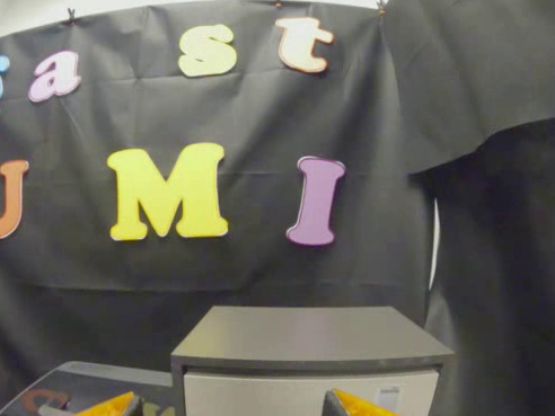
### Has the point at (115, 52) got more than 50 centimetres of space between it and the camera? Return a boolean.
True

### How far would I have to move to get from the point at (496, 62) to the point at (370, 325) in a straight line? Roughly is fine. Don't use digits.
Sixty-six centimetres

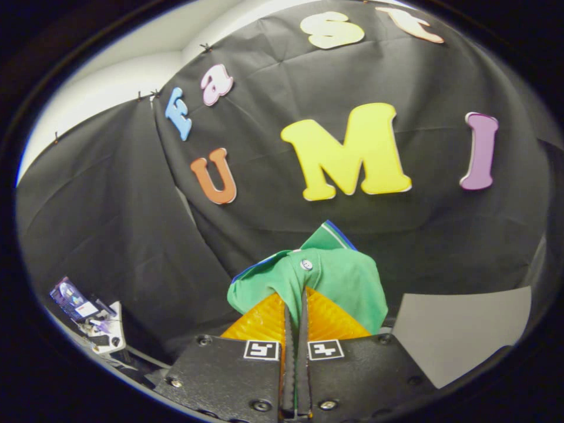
### Has the point at (281, 91) got more than 20 centimetres of space between it and the camera? Return a boolean.
True

### How far would I have to move to get from the point at (281, 91) to the point at (200, 296) in a straight line? Roughly is fine. Don't use digits.
One hundred fifty-one centimetres

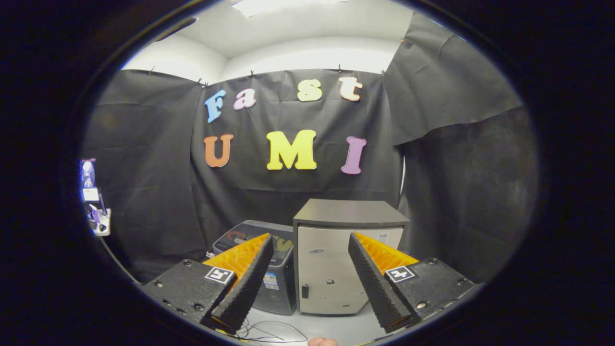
### Has the light grey cabinet at (336, 269) got more than 25 centimetres of space between it and the camera? Return a boolean.
True

### How far would I have to move to get from the small dark grey washing machine at (276, 269) to the light grey cabinet at (336, 269) in a straight line? Roughly is fine. Don't use digits.
Twenty-four centimetres

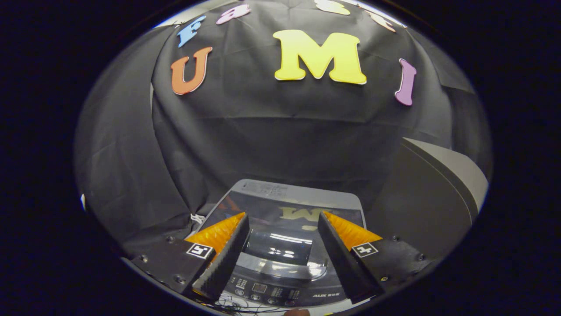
### Has the point at (225, 80) got more than 80 centimetres of space between it and the camera? Return a boolean.
False

### How far would I have to move to get from the point at (217, 121) to the point at (329, 236) in a straight line? Roughly is fine. Don't use digits.
Sixty-seven centimetres

